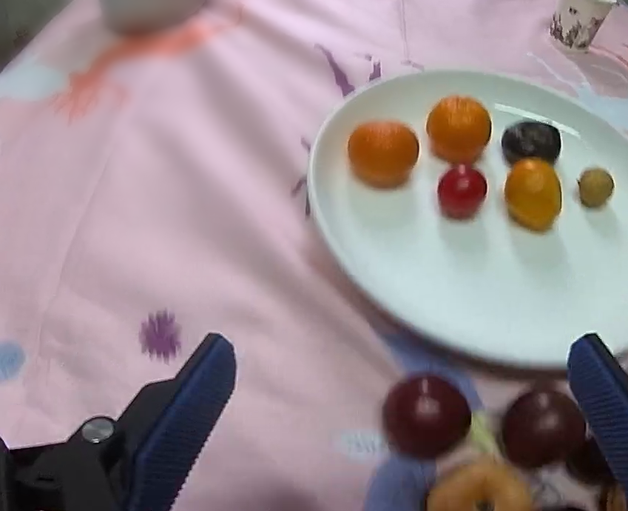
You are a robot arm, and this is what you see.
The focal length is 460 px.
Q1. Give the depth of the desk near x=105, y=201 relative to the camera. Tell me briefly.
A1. That's 292 millimeters.

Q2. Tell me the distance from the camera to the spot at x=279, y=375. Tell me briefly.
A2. 223 millimeters, roughly.

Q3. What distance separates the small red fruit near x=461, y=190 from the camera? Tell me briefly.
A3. It's 261 millimeters away.

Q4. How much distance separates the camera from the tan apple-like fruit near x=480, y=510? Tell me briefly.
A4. Looks like 154 millimeters.

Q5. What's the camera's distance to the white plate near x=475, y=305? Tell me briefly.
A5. Estimated at 238 millimeters.

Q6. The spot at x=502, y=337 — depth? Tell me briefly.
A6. Depth: 223 millimeters.

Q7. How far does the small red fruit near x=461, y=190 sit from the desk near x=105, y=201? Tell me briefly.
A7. My estimate is 237 millimeters.

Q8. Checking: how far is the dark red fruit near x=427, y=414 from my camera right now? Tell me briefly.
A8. 178 millimeters or so.

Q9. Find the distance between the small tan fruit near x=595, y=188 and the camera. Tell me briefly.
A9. Estimated at 262 millimeters.

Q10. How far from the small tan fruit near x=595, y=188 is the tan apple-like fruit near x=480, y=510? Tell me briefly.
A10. Looks like 223 millimeters.

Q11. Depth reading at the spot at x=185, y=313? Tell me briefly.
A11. That's 244 millimeters.

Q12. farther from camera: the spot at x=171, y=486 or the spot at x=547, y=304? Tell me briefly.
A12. The spot at x=547, y=304 is the more distant one.

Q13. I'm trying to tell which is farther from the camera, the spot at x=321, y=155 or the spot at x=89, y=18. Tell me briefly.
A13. Probably the spot at x=89, y=18.

